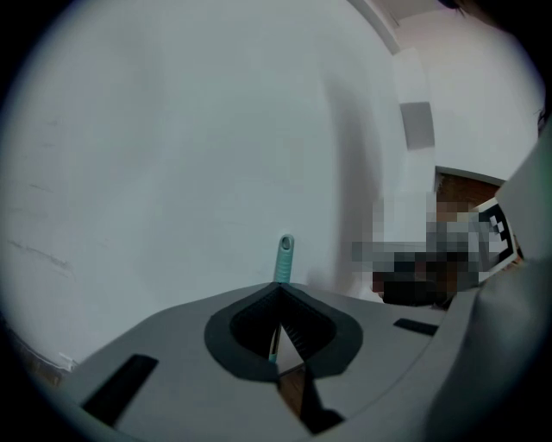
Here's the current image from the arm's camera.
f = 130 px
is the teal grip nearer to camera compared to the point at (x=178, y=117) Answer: No
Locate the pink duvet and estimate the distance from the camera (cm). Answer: Not in this picture
